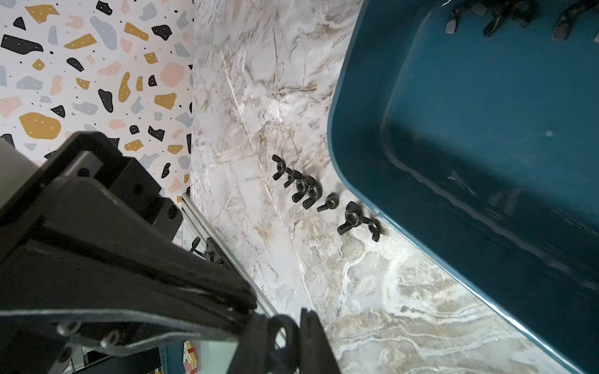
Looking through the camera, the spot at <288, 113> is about 0.369 m away.
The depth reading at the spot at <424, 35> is 0.221 m.
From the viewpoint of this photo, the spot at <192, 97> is 0.711 m away.
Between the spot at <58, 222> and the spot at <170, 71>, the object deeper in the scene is the spot at <170, 71>.
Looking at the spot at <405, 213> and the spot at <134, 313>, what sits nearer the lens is the spot at <134, 313>.
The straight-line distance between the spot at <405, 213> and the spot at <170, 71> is 0.677 m.
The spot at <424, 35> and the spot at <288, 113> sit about 0.189 m from each other.
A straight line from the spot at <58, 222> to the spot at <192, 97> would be 0.700 m long.
